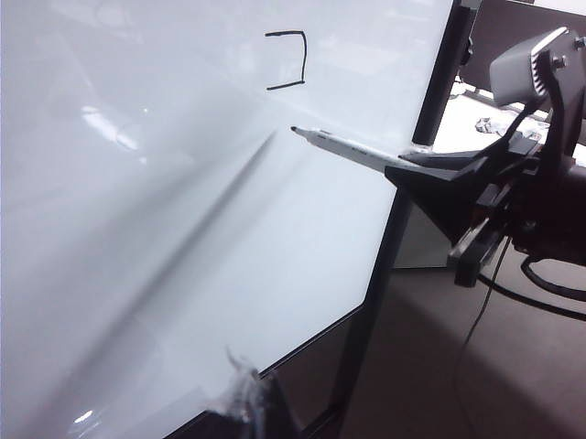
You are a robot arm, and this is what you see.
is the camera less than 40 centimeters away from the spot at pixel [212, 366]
nope
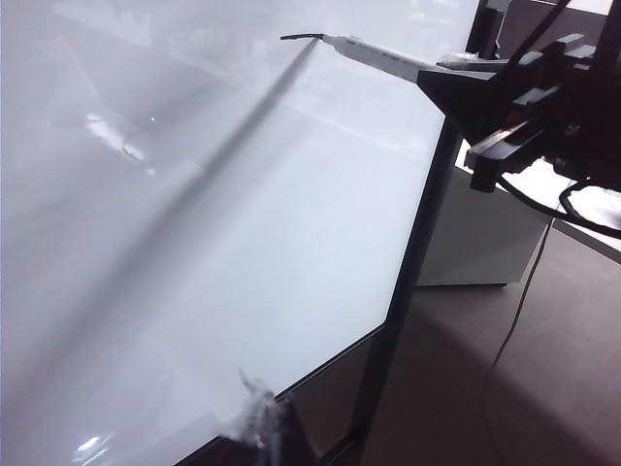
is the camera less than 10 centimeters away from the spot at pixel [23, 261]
nope
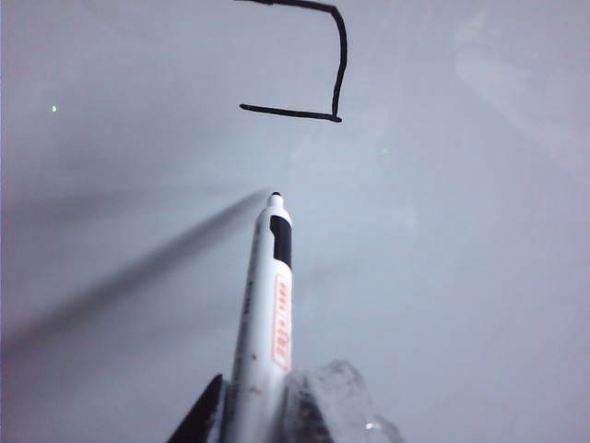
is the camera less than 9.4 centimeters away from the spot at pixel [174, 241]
nope
